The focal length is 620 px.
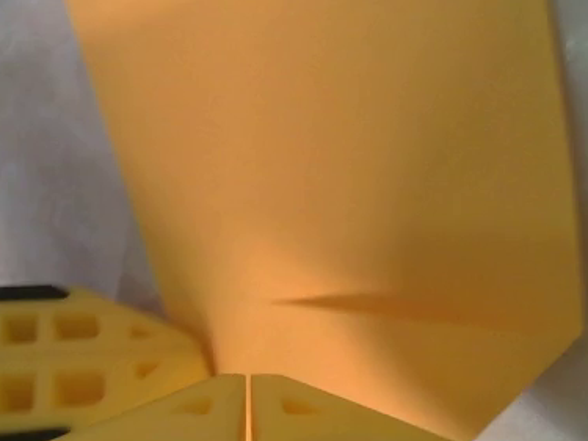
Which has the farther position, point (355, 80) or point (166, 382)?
point (166, 382)

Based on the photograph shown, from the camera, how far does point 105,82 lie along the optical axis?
0.133 metres

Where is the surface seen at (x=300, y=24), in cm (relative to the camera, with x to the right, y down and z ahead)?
(0.1, -3.1, 9.7)

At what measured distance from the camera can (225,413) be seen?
0.078 meters

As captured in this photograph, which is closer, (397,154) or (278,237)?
(397,154)

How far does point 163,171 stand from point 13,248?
87 millimetres

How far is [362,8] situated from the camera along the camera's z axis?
0.090m

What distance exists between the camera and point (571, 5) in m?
0.074

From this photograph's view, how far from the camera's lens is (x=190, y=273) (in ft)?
0.444

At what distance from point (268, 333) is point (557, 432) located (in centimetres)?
5.4

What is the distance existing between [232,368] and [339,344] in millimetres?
32

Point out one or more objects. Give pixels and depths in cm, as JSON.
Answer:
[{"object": "paper", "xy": [325, 101], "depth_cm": 9.9}]

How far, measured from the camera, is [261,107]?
10.8 centimetres

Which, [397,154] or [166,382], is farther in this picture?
[166,382]

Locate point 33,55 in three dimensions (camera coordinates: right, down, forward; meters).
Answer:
(-0.066, -0.042, 0.149)

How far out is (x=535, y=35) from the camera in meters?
0.077

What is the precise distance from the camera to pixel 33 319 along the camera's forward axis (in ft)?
0.435
